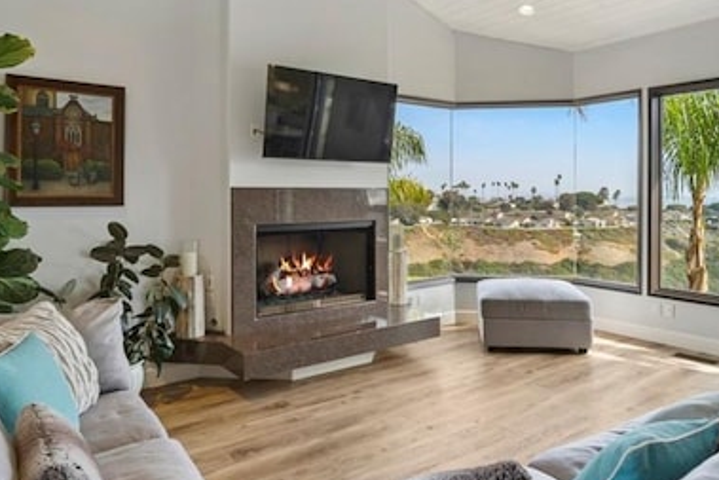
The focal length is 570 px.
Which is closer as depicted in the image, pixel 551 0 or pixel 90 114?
pixel 90 114

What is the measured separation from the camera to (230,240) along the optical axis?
3845mm

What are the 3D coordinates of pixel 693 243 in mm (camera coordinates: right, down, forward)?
(2928, 25, 4901)

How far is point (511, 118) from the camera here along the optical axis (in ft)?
18.8

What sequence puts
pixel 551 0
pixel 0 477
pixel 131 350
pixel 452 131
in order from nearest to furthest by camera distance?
pixel 0 477, pixel 131 350, pixel 551 0, pixel 452 131

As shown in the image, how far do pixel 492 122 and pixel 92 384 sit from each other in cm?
455

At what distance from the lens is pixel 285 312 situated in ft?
13.8

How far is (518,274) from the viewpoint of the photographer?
19.2ft

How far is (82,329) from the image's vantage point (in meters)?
2.46

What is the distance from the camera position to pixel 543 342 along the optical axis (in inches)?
185

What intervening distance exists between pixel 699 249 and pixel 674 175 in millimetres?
680

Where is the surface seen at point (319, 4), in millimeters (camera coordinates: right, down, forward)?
(-294, -1745, 4098)

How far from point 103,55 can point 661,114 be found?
4590 mm

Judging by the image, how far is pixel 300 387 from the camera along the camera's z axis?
12.8 ft

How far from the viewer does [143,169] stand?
3817 mm

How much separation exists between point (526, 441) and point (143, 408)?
6.30 ft

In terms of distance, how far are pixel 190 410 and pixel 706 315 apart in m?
4.11

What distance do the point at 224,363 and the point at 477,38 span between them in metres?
3.94

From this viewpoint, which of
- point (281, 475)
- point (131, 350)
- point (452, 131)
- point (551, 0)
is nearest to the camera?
point (281, 475)

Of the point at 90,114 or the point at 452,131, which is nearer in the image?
the point at 90,114

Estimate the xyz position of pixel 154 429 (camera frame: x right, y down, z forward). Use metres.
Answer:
(-0.73, 0.67, 2.17)

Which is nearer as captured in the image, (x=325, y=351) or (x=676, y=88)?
(x=325, y=351)

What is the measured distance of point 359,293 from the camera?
4638 millimetres
